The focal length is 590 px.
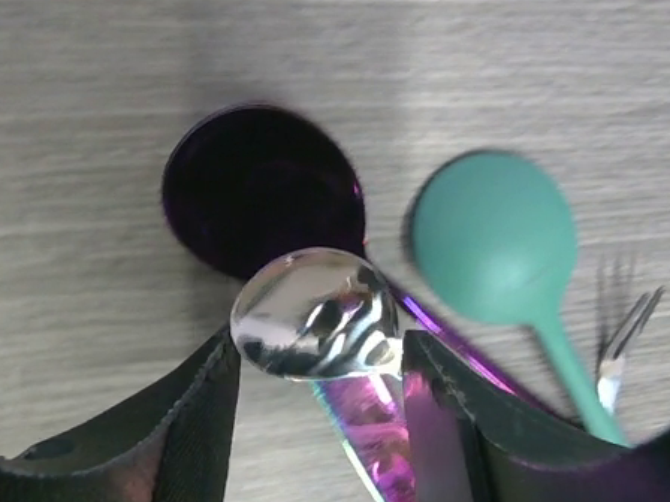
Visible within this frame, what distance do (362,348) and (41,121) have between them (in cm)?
8.5

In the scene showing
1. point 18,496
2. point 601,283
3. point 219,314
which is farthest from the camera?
point 601,283

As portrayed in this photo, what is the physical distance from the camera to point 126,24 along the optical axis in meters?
0.124

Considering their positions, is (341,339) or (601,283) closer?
(341,339)

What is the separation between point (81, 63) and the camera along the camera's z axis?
0.407 feet

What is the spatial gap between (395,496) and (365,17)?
136 mm

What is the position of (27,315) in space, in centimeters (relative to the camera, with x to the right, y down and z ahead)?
(-7.3, 1.5, 13.9)

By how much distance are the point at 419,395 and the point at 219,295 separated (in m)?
0.057

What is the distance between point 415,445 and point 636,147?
102 mm

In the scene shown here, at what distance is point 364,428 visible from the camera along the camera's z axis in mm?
166

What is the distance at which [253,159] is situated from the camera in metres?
0.134

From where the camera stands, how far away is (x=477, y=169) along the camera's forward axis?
148 mm

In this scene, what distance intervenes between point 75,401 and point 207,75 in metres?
0.088

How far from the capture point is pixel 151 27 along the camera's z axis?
12.5 centimetres

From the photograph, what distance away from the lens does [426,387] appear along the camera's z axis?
113 millimetres

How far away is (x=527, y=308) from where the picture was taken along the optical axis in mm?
151

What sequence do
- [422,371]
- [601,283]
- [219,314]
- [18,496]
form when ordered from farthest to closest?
[601,283]
[219,314]
[422,371]
[18,496]

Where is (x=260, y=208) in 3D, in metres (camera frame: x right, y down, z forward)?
(-0.017, -0.010, 0.137)

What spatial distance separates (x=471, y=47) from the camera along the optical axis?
14.1 cm

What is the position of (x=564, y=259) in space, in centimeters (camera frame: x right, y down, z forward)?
(5.8, 0.2, 14.9)

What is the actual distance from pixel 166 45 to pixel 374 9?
0.047m

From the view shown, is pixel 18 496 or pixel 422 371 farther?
pixel 422 371

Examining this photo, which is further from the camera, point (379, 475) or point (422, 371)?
point (379, 475)
